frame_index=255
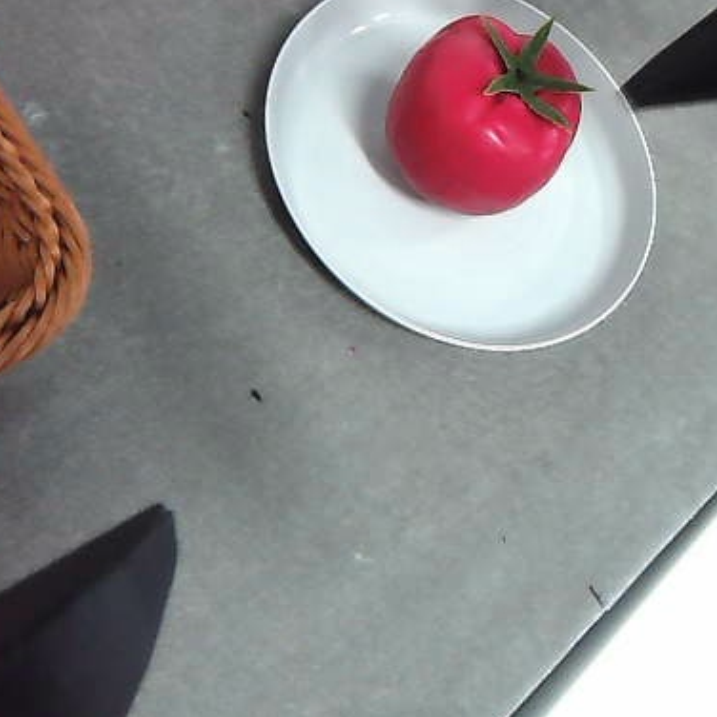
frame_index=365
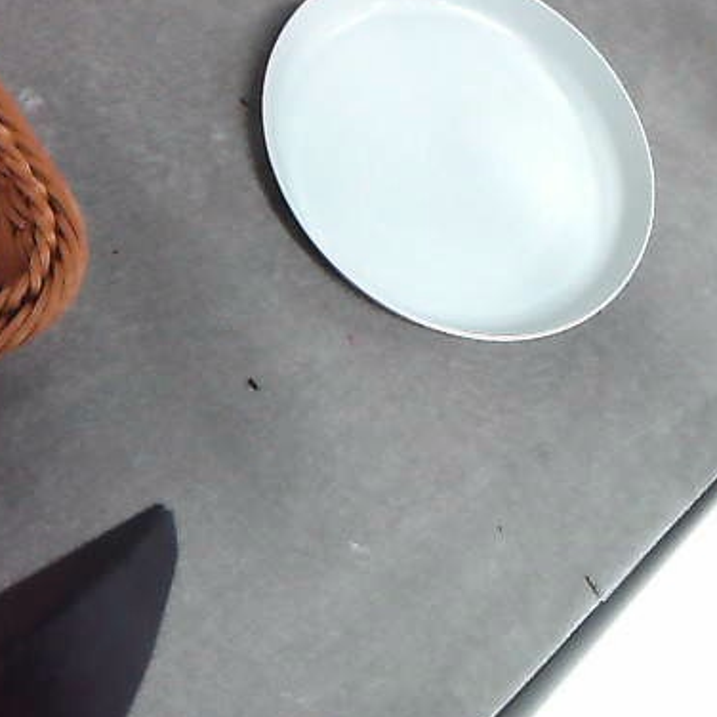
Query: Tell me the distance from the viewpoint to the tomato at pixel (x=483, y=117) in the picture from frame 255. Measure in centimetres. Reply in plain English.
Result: The tomato at pixel (x=483, y=117) in the picture from frame 255 sits about 34 cm away.
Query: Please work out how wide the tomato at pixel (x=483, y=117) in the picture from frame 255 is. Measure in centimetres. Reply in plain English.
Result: Maybe 7 cm.
